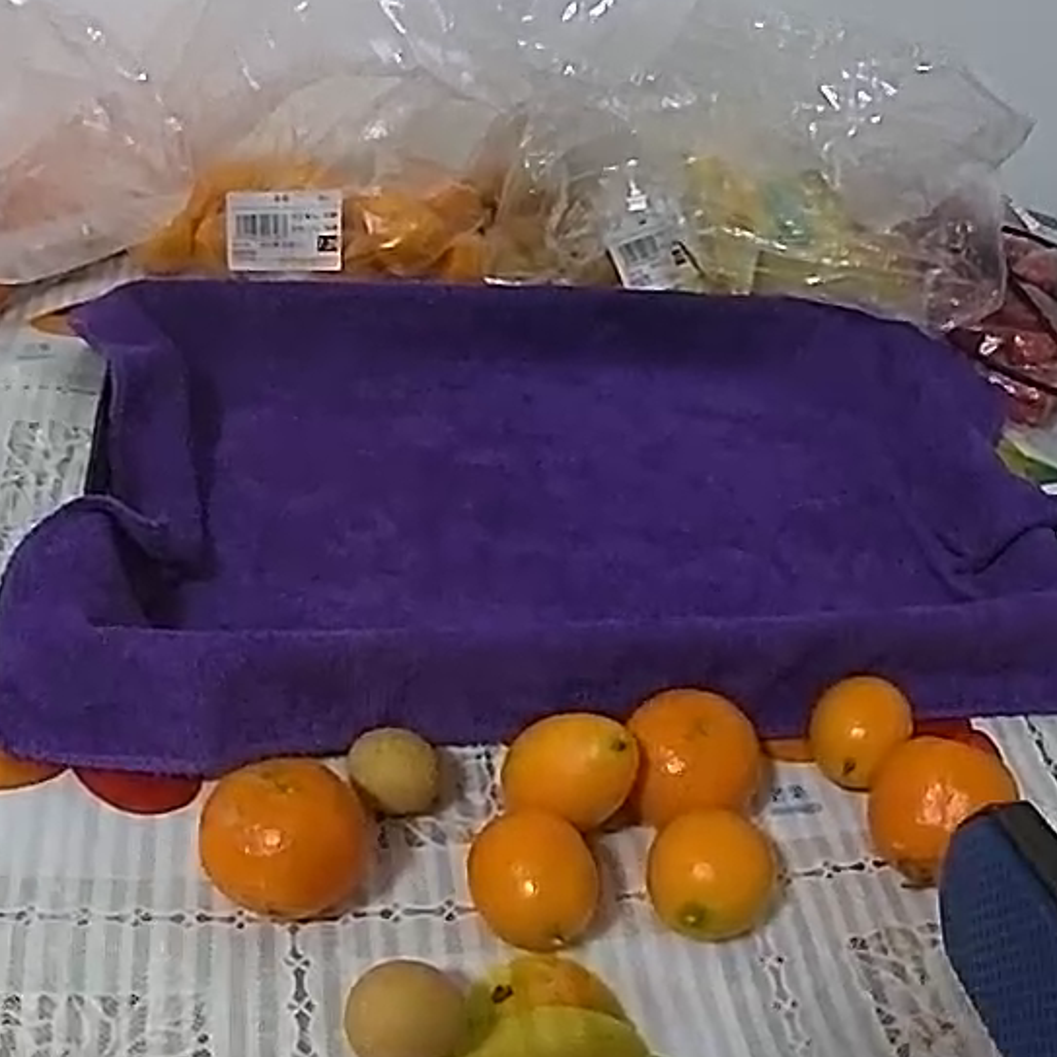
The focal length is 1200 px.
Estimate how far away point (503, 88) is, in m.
0.367
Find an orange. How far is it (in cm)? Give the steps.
Position in the image: (573, 767)
Edge pixels: (510, 748), (635, 786)
Size in pixels = sqrt((635 - 510)**2 + (786 - 748)**2) = 131 px
True size ~ 3.4 cm
Depth = focal length * true size / size in pixels = 1200 * 3.4 / 131 = 31.1 cm
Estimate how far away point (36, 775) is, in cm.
31.7
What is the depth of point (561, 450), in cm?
46.4
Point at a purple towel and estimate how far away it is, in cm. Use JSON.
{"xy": [567, 522], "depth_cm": 42.6}
